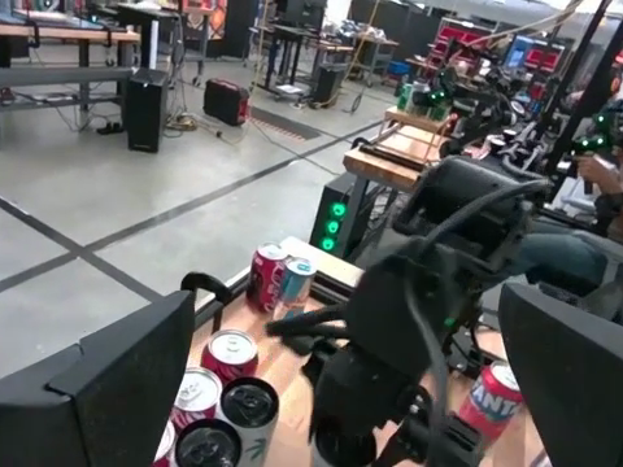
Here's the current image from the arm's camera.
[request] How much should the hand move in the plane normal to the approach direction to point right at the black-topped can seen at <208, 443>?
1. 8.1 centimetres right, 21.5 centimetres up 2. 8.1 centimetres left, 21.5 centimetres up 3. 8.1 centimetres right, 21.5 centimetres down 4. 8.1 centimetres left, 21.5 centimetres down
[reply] 4
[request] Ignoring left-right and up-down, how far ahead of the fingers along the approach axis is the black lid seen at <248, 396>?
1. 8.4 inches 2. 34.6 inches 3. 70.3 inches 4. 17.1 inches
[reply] 1
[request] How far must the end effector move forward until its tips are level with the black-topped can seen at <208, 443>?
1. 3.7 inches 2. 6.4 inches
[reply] 2
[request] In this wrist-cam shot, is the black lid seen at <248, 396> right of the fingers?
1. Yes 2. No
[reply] 2
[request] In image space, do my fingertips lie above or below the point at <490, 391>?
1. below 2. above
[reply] 2
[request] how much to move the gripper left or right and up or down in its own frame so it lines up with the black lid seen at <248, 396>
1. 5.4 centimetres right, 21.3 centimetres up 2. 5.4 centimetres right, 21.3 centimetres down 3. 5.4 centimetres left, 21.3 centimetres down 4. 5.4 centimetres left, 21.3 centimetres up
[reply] 3
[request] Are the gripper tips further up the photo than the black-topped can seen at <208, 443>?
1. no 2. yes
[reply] 2
